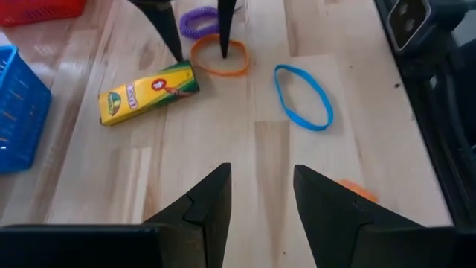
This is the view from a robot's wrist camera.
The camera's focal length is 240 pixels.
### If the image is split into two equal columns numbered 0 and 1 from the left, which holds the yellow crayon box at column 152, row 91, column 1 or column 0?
column 0

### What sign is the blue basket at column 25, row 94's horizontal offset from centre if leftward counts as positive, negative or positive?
positive

